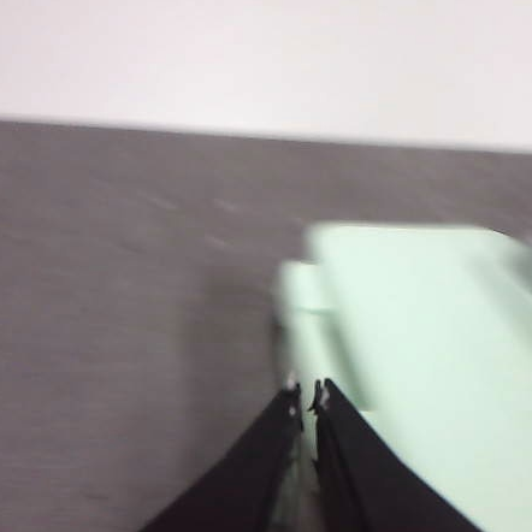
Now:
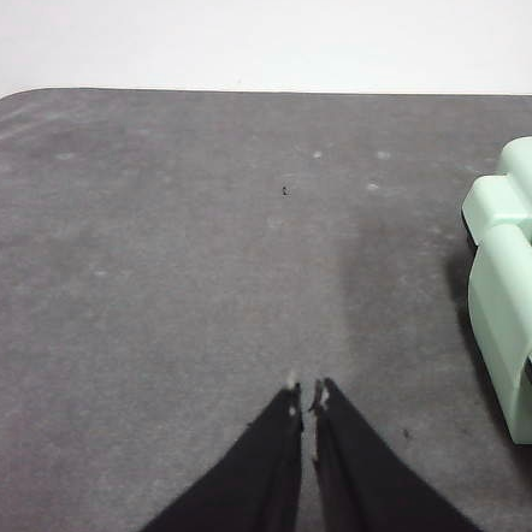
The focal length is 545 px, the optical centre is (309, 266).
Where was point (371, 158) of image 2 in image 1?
[218, 211]
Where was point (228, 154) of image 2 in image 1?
[77, 204]
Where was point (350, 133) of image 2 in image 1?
[200, 180]
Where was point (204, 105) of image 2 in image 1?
[51, 142]
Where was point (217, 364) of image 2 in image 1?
[66, 439]
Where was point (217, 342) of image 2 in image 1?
[66, 416]
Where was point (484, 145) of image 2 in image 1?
[319, 197]
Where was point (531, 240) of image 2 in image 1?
[330, 325]
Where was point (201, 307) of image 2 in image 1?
[50, 380]
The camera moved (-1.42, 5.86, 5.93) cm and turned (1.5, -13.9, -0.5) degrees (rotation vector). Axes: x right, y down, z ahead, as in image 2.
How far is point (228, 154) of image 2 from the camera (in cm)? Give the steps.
Same point in image 1: (77, 204)
Lens distortion: small
Without the rotation = (77, 204) rotated by (-1.5, 13.9, 0.5) degrees = (222, 221)
Shift in y = 221 − 154 = 67 px
Pixels from centre = 221 − 266 = -45 px
Depth = (focal length × move down − pixels from centre × move ahead) / shift = (545 × 5.86 − (-45) × 5.93) / 67 = (3193.7 − (-266.85)) / 67 = 3460.55 / 67 = 51.7 cm
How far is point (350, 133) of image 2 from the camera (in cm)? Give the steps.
Same point in image 1: (200, 180)
Lens distortion: small
Without the rotation = (200, 180) rotated by (-1.5, 13.9, 0.5) degrees = (334, 196)
Shift in y = 196 − 133 = 63 px
Pixels from centre = 196 − 266 = -70 px
Depth = (focal length × move down − pixels from centre × move ahead) / shift = (545 × 5.86 − (-70) × 5.93) / 63 = (3193.7 − (-415.1)) / 63 = 3608.8 / 63 = 57.3 cm
